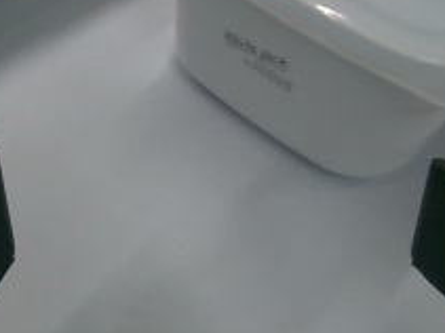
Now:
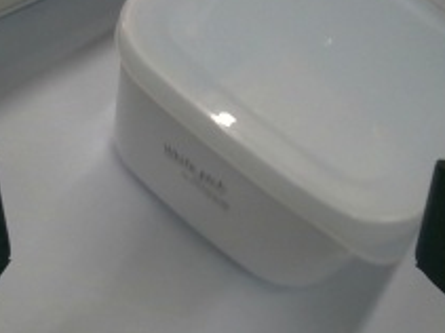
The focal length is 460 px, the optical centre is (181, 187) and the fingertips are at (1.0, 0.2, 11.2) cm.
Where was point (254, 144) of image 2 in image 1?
out of view
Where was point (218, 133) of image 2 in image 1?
out of view
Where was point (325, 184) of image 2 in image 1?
[395, 30]
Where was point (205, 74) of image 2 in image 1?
out of view
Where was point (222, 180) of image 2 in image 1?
[284, 55]
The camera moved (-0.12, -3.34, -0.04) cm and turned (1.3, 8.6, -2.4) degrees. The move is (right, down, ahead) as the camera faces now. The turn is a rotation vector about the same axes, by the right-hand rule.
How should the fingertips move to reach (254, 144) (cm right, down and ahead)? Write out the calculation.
Match in image 1: out of view, so can't triangulate
Depth by eye ≈ 12.4 cm
Right of the camera = (x - centre x) × depth / focal length = (254 - 181) × 12.4 / 460 = 2.0 cm
Down from the camera = (y - centre y) × depth / focal length = (144 - 187) × 12.4 / 460 = -1.2 cm
Offset = (right, down, depth) - fingertips = (2.0, -1.2, 12.4) - (1.0, 0.2, 11.2) = (1.0, -1.4, 1.2) cm
Between the fingers? no
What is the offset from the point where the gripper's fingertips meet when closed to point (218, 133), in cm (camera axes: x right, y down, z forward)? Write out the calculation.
Match in image 1: out of view, so can't triangulate
Depth by eye ≈ 12.7 cm
Right of the camera = (x - centre x) × depth / focal length = (218 - 181) × 12.7 / 460 = 1.0 cm
Down from the camera = (y - centre y) × depth / focal length = (133 - 187) × 12.7 / 460 = -1.5 cm
Offset = (right, down, depth) - fingertips = (1.0, -1.5, 12.7) - (1.0, 0.2, 11.2) = (0.0, -1.7, 1.5) cm
Between the fingers? no
